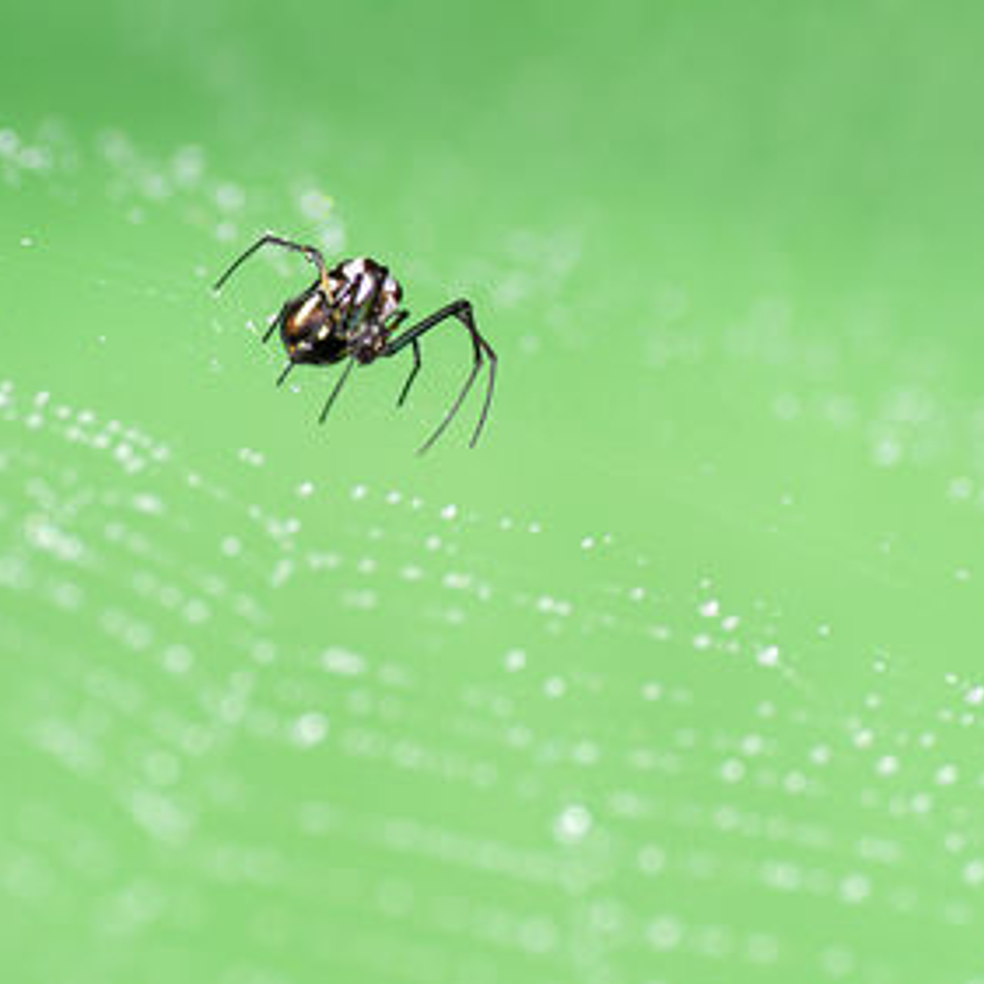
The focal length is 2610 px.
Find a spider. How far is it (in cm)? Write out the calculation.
Position in the image: (362, 327)
Edges: (232, 264), (495, 390)
Apparent span = √((495 − 232)² + (390 − 264)²) = 292 px
True span ≈ 1.3 cm
Depth = focal length × true span / apparent span = 2610 × 1.3 / 292 = 11.6 cm
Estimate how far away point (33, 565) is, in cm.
10.1
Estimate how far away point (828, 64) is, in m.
0.124
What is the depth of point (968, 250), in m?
0.123
